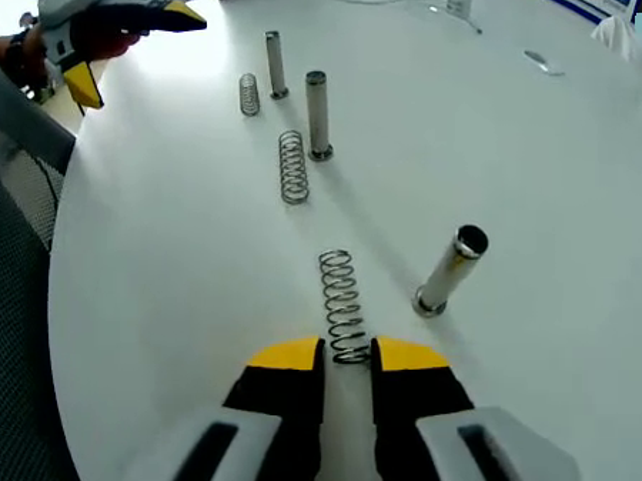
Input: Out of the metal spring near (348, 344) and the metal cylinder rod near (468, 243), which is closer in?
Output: the metal cylinder rod
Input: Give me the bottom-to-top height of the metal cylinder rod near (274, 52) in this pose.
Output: 2.2 inches
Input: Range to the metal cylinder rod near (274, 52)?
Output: 8.3 inches
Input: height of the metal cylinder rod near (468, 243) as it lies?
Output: 2.3 inches
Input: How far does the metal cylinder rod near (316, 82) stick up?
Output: 2.3 inches
